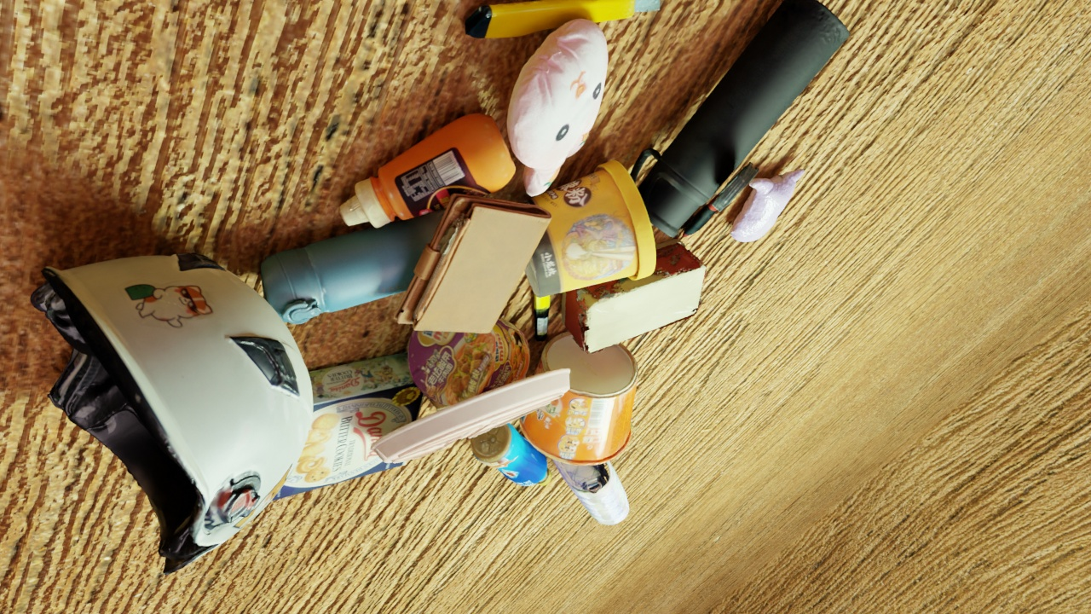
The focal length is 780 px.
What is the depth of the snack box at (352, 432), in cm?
87.4
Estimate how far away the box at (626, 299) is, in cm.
92.3
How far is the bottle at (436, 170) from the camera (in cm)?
65.0
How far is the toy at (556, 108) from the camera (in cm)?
65.1
